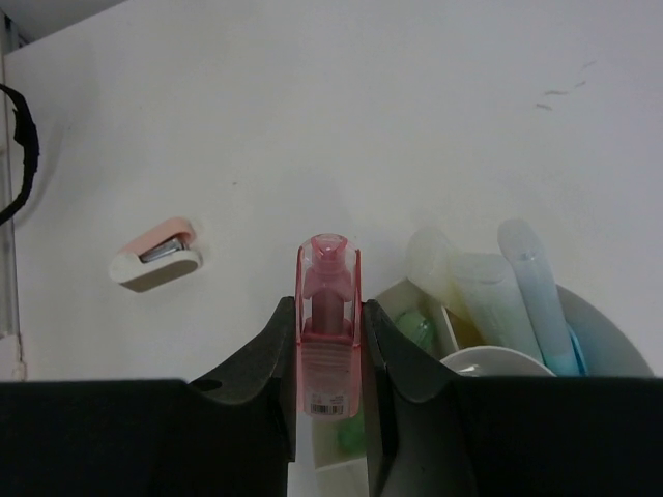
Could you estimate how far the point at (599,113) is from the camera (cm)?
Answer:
about 31.5 centimeters
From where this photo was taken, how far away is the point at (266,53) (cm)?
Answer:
about 39.8 centimeters
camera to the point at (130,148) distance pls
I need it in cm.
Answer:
about 38.2 centimeters
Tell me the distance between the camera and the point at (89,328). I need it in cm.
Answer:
about 31.9 centimeters
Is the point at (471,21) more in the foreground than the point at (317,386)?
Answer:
nope
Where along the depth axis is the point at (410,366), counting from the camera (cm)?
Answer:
about 8.7 centimeters
